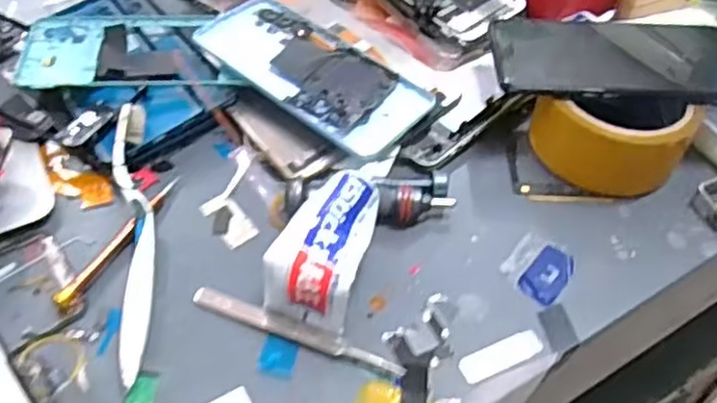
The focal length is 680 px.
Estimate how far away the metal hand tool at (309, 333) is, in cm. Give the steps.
Edges: (194, 293), (405, 372)
Real span across the view ≈ 11.9 cm
Apparent span = √((405 - 194)² + (372 - 293)²) = 225 px
Depth = focal length · real span / apparent span = 680 · 11.9 / 225 = 36.0 cm
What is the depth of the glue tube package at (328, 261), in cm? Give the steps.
Edges: (346, 170), (298, 321)
Real span across the view ≈ 8.6 cm
Apparent span = √((346 - 298)² + (321 - 170)²) = 158 px
Depth = focal length · real span / apparent span = 680 · 8.6 / 158 = 37.0 cm
